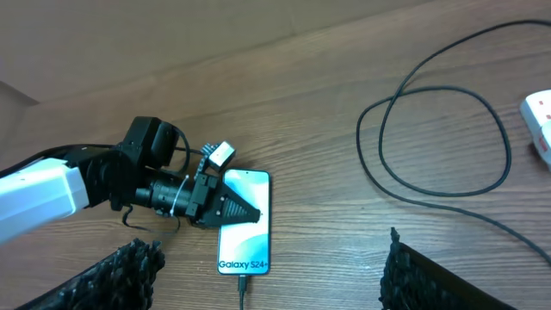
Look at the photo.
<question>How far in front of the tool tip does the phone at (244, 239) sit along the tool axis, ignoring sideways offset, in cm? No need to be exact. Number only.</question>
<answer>26</answer>
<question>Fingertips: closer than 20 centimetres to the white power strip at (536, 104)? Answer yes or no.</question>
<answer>no</answer>
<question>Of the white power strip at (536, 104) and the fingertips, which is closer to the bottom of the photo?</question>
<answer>the fingertips</answer>
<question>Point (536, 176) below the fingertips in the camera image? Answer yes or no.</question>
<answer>no</answer>
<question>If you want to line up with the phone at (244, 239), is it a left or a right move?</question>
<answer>left</answer>
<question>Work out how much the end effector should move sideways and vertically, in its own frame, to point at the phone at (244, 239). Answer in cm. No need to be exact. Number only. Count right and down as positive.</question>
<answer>-5, 22</answer>
